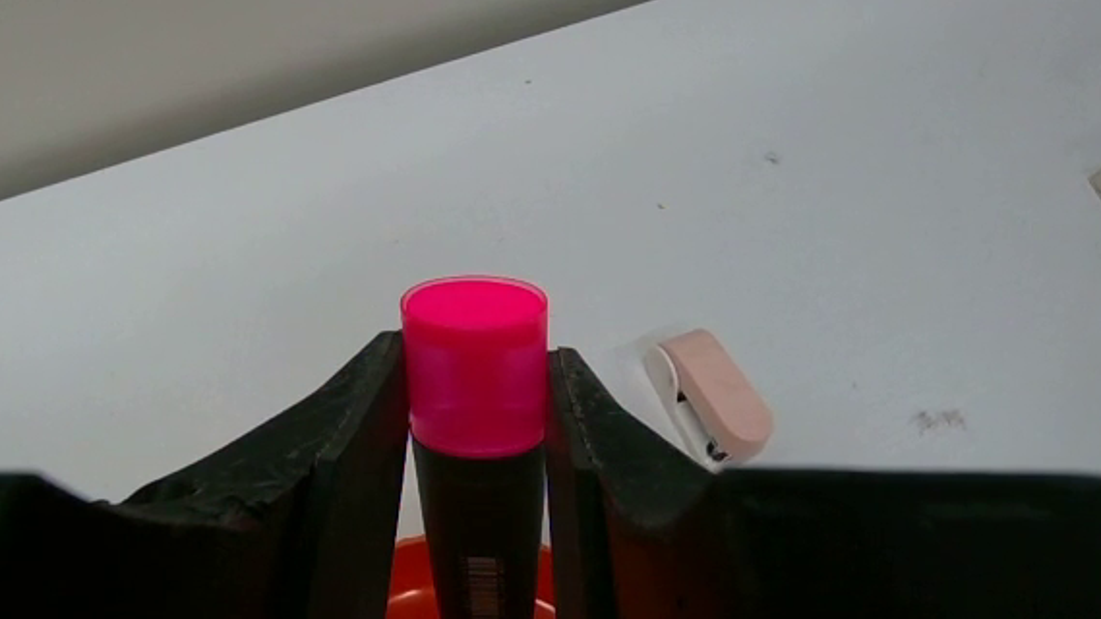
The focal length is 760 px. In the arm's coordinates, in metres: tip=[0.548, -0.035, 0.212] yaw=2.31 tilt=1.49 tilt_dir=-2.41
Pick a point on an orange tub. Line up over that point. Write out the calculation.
Orange tub: pixel (407, 579)
Going straight down, the gripper lands at: (476, 362)
Gap right in the picture ≈ -0.014 m
Gap up in the picture ≈ -0.021 m
Picture right, in the arm's axes = (cos(yaw), sin(yaw)) = (cos(2.31), sin(2.31)) = (-0.674, 0.739)
Picture up, in the arm's axes = (-sin(yaw), cos(yaw)) = (-0.739, -0.674)
Move = gap right × picture right + gap up × picture up = -0.014 × (-0.674, 0.739) + (-0.021) × (-0.739, -0.674) = (0.025, 0.004) m
New position = tip + move = (0.548, -0.035) + (0.025, 0.004) = (0.573, -0.031) m
Distance to move = √(0.025² + 0.004²) = 0.025 m
Already lined up (within 0.02 m)? 0.025 ≥ 0.02, so no
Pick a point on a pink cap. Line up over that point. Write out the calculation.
Pink cap: pixel (473, 364)
Going straight down, the gripper lands at: (476, 362)
Gap right in the picture ≈ 0.000 m
Gap up in the picture ≈ -0.008 m
Picture right, in the arm's axes = (cos(yaw), sin(yaw)) = (cos(2.31), sin(2.31)) = (-0.674, 0.739)
Picture up, in the arm's axes = (-sin(yaw), cos(yaw)) = (-0.739, -0.674)
Move = gap right × picture right + gap up × picture up = 0.000 × (-0.674, 0.739) + (-0.008) × (-0.739, -0.674) = (0.006, 0.005) m
New position = tip + move = (0.548, -0.035) + (0.006, 0.005) = (0.554, -0.030) m
Distance to move = √(0.006² + 0.005²) = 0.008 m
Already lined up (within 0.02 m)? 0.008 < 0.02, so yes
